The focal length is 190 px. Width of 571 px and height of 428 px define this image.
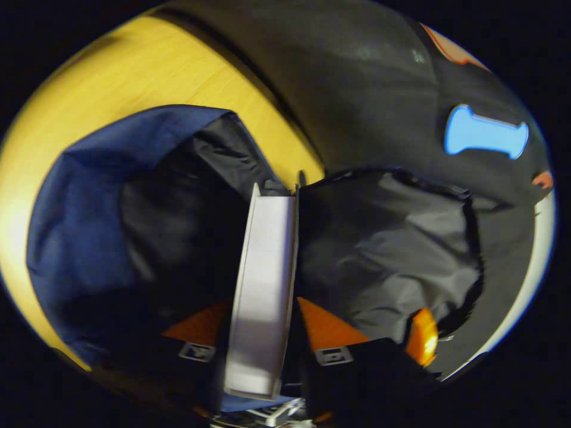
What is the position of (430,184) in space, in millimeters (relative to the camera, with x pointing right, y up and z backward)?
(134, 31, -136)

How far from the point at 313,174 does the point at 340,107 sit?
0.809 feet

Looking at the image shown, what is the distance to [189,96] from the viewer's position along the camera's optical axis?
163 millimetres

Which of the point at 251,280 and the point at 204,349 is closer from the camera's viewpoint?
the point at 204,349

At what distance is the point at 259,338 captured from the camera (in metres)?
0.09

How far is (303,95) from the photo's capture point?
282 millimetres

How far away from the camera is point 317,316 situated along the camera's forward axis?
107 millimetres

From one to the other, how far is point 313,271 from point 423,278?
0.10 metres

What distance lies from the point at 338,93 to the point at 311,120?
10.6 cm

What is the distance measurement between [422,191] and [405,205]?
25 mm

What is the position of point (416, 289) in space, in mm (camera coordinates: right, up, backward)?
(108, -68, -117)

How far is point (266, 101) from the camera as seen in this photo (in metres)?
0.30

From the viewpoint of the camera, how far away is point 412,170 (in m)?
0.42

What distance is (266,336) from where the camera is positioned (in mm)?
95

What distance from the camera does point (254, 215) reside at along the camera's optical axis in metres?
0.14

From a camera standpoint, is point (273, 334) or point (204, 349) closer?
point (204, 349)

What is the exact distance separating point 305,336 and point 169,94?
27.1cm

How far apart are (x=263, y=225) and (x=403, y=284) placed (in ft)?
0.41

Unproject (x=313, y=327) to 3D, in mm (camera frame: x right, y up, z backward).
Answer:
(18, -75, -93)

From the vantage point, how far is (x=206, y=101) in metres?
0.19

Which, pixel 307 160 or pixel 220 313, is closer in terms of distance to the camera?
pixel 220 313

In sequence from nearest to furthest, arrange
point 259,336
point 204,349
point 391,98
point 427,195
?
point 204,349 → point 259,336 → point 427,195 → point 391,98

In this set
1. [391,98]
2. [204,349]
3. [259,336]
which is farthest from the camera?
[391,98]
